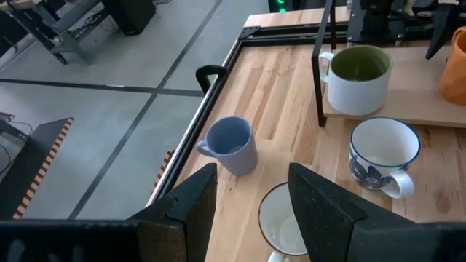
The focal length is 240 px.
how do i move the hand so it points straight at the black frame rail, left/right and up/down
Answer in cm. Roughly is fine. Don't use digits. right fourteen centimetres and up eight centimetres
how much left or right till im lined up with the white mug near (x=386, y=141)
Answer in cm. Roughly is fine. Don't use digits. right twenty-two centimetres
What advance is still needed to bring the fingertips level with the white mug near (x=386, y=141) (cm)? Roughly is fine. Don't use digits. twenty-four centimetres
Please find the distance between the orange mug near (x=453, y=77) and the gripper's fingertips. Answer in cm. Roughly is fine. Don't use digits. forty-three centimetres
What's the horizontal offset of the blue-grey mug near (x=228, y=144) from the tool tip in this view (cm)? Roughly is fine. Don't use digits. left two centimetres
